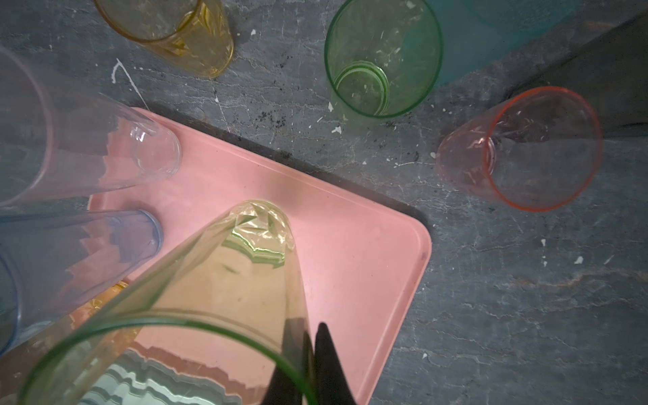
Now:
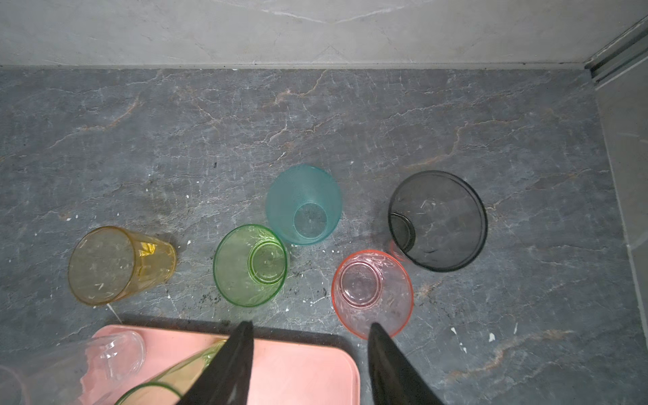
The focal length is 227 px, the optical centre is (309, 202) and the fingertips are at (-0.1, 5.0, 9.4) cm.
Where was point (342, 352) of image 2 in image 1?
[419, 225]
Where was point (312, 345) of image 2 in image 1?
[388, 208]
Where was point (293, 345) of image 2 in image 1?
[365, 201]
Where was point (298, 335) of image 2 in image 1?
[371, 194]
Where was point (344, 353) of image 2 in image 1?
[421, 226]
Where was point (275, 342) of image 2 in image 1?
[346, 192]
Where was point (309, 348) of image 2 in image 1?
[381, 210]
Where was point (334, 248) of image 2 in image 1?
[447, 106]
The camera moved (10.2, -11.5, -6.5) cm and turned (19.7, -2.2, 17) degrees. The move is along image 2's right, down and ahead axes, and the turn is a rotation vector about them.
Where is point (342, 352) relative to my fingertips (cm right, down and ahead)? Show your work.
In image 1: (419, 225)
Lens distortion: small
Corrected for the turn = (419, 225) rotated by (-19.7, 2.2, -17) degrees = (453, 270)
Disparity in x = 453 - 342 = 111 px
Pixels from centre = 453 - 309 = 144 px
Depth = (focal length * move right - pixels from centre * move ahead) / disparity = (227 * 10.2 - 144 * (-6.5)) / 111 = (2315.4 - (-936)) / 111 = 3251.4 / 111 = 29.3 cm
Right of the camera: about 4.2 cm
Down from the camera: about 18.1 cm
From the fingertips = (right, down, depth) - fingertips = (4.2, 18.1, 29.3) - (-0.1, 5.0, 9.4) = (4.3, 13.1, 19.9) cm
If I closed now, would that point be between the fingertips? no
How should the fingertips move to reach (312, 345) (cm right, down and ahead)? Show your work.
In image 1: (388, 208)
Lens distortion: small
Corrected for the turn = (388, 208) rotated by (-19.7, 2.2, -17) degrees = (413, 262)
Disparity in x = 413 - 312 = 101 px
Pixels from centre = 413 - 309 = 104 px
Depth = (focal length * move right - pixels from centre * move ahead) / disparity = (227 * 10.2 - 104 * (-6.5)) / 101 = (2315.4 - (-676)) / 101 = 2991.4 / 101 = 29.6 cm
Right of the camera: about 0.4 cm
Down from the camera: about 17.4 cm
From the fingertips = (right, down, depth) - fingertips = (0.4, 17.4, 29.6) - (-0.1, 5.0, 9.4) = (0.5, 12.4, 20.2) cm
If I closed now, would that point be between the fingertips? no
